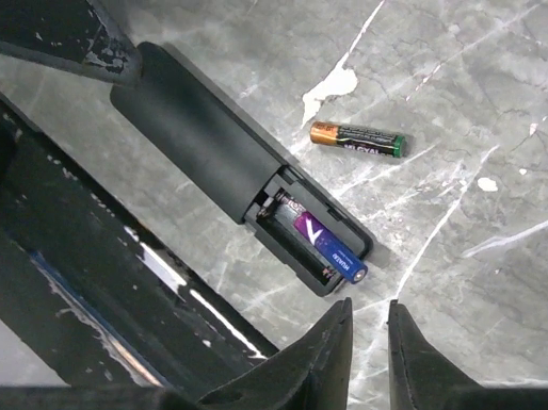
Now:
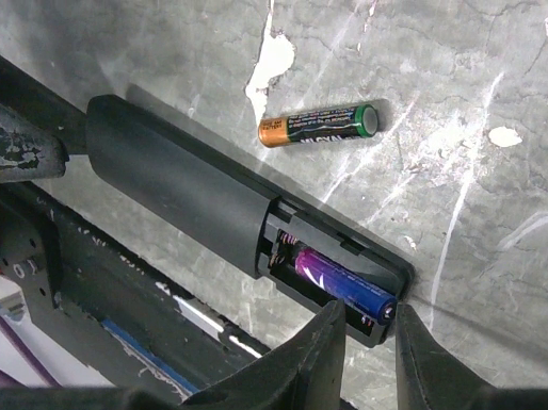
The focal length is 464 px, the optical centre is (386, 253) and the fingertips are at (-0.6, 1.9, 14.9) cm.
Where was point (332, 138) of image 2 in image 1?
[370, 151]
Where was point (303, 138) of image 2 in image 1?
[347, 144]
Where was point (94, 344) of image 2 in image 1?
[1, 275]
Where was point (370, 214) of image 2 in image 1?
[374, 212]
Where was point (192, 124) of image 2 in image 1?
[236, 105]
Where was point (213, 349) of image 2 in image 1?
[164, 300]
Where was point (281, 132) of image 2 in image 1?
[331, 135]
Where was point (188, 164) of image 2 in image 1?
[223, 127]
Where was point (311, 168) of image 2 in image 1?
[337, 167]
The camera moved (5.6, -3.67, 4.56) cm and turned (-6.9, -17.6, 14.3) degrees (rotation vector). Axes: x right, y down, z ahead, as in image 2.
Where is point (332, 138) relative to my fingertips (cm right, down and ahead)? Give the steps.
Match in image 1: (370, 151)
Lens distortion: small
With the camera's turn undone = (370, 151) rotated by (6.9, 17.6, -14.3) degrees = (482, 76)
Shift in x = 482 - 332 = 150 px
Pixels from centre = 482 - 386 = 96 px
Depth = (focal length × move right - pixels from centre × move ahead) / shift = (464 × 5.6 - 96 × 4.56) / 150 = (2598.4 - 437.76) / 150 = 2160.64 / 150 = 14.4 cm
Right of the camera = (x - centre x) × depth / focal length = (332 - 386) × 14.4 / 464 = -1.7 cm
Down from the camera = (y - centre y) × depth / focal length = (138 - 253) × 14.4 / 464 = -3.6 cm
From the fingertips = (right, down, depth) - fingertips = (-1.7, -3.6, 14.4) - (-0.6, 1.9, 14.9) = (-1.1, -5.5, -0.5) cm
Between the fingers? no
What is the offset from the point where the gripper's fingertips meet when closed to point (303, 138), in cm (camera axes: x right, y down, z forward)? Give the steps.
Match in image 1: (347, 144)
Lens distortion: small
With the camera's turn undone = (347, 144) rotated by (6.9, 17.6, -14.3) degrees = (456, 77)
Shift in x = 456 - 303 = 153 px
Pixels from centre = 456 - 386 = 70 px
Depth = (focal length × move right - pixels from centre × move ahead) / shift = (464 × 5.6 - 70 × 4.56) / 153 = (2598.4 - 319.2) / 153 = 2279.2 / 153 = 14.9 cm
Right of the camera = (x - centre x) × depth / focal length = (303 - 386) × 14.9 / 464 = -2.7 cm
Down from the camera = (y - centre y) × depth / focal length = (138 - 253) × 14.9 / 464 = -3.7 cm
From the fingertips = (right, down, depth) - fingertips = (-2.7, -3.7, 14.9) - (-0.6, 1.9, 14.9) = (-2.1, -5.6, 0.0) cm
Between the fingers? no
